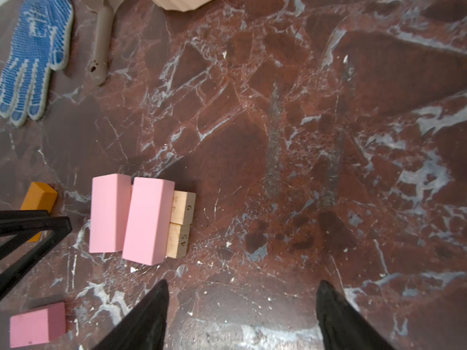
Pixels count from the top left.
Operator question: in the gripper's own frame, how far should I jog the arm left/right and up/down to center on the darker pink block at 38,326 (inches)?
left: 7.7 inches, down: 4.8 inches
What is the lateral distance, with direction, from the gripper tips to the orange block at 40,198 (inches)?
left: 8.7 inches
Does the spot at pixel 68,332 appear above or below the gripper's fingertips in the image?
below
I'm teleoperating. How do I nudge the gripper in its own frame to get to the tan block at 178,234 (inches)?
left: 1.9 inches, down: 0.9 inches, forward: 2.4 inches
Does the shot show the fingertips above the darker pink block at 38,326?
yes
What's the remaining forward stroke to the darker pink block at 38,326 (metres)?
0.051 metres
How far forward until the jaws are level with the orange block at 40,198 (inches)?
5.0 inches
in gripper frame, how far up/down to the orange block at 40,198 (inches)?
down: 1.2 inches
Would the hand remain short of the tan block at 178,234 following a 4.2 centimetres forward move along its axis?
yes
